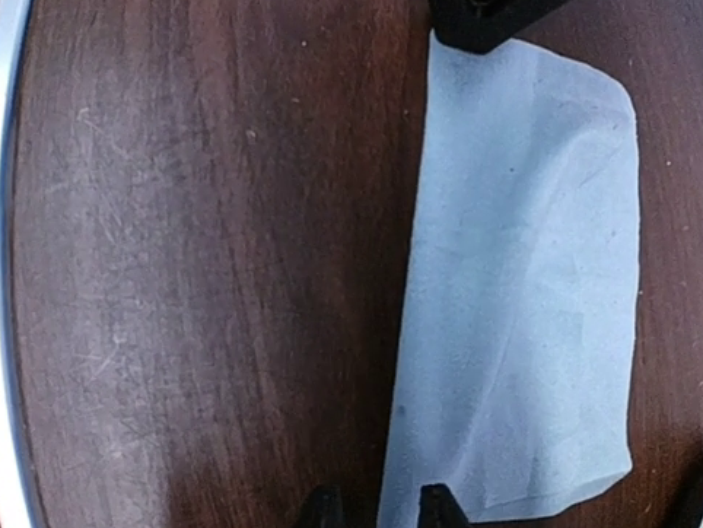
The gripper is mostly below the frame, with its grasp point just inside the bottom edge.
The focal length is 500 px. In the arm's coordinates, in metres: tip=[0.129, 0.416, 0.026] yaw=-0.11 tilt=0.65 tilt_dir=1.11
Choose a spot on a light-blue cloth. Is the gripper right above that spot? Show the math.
Light-blue cloth: at (509, 403)
Going straight down, the gripper lands at: (364, 485)
Gap right in the image: about 0.038 m
Gap up in the image: about 0.017 m
Image right, in the arm's axes = (cos(yaw), sin(yaw)) = (cos(-0.11), sin(-0.11)) = (0.994, -0.110)
Image up, in the arm's axes = (-sin(yaw), cos(yaw)) = (0.110, 0.994)
Move = gap right * image right + gap up * image up = 0.038 * (0.994, -0.110) + 0.017 * (0.110, 0.994) = (0.040, 0.013) m
Target = tip + move = (0.129, 0.416) + (0.040, 0.013) = (0.169, 0.429) m
Length of the move = sqrt(0.040^2 + 0.013^2) = 0.042 m
Lined up (within 0.02 m)? 0.042 >= 0.02, so no
